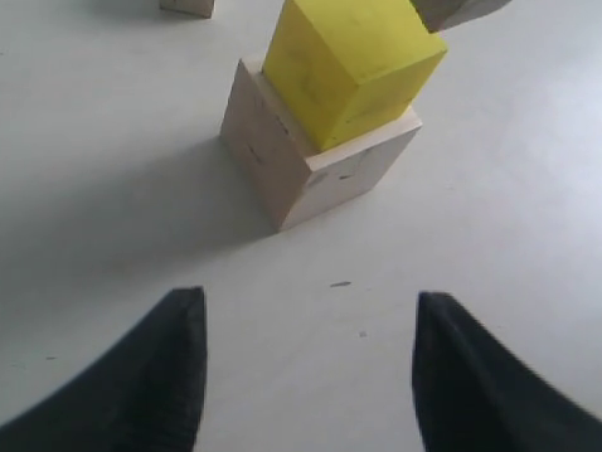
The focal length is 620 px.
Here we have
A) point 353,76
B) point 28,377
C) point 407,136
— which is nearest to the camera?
point 353,76

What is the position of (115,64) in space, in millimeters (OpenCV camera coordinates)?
(-124, -107, 408)

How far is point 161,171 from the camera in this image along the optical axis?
0.38 m

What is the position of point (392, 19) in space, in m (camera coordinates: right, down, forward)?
(0.044, -0.100, 0.293)

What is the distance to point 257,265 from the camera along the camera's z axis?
372 mm

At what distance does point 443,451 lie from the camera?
0.10 m

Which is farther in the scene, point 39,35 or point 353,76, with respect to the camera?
point 39,35

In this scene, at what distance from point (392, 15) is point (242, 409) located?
0.21m

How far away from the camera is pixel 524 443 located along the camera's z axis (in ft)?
0.24

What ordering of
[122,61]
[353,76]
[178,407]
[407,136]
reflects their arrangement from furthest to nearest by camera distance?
[122,61] → [407,136] → [353,76] → [178,407]

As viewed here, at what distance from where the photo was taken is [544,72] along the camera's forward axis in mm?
512

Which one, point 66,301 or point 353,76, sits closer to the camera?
point 353,76

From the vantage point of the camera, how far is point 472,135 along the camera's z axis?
46.1 centimetres

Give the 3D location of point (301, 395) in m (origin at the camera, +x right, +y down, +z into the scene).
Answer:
(0.000, 0.091, 0.347)

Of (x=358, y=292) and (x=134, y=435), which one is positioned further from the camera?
(x=358, y=292)

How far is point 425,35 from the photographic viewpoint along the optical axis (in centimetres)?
29.3

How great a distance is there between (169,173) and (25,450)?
32.4 centimetres

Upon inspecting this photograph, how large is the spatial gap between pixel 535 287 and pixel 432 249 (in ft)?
0.24

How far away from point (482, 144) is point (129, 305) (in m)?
0.28

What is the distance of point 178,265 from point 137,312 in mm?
35

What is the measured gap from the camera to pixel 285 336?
358mm

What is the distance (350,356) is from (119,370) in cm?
28.6

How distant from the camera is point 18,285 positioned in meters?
0.33
